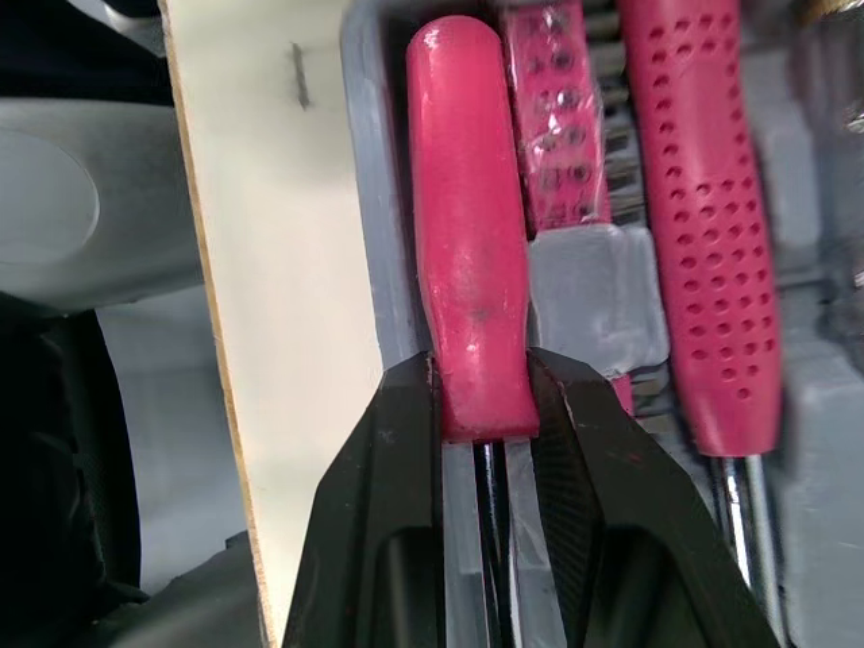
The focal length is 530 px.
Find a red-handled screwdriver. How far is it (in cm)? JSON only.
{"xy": [466, 270], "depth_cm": 9.4}
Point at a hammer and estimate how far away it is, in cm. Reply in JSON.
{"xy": [701, 242], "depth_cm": 10.7}
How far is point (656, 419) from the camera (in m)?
0.119
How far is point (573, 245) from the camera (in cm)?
10.8
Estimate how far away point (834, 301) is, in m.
0.110
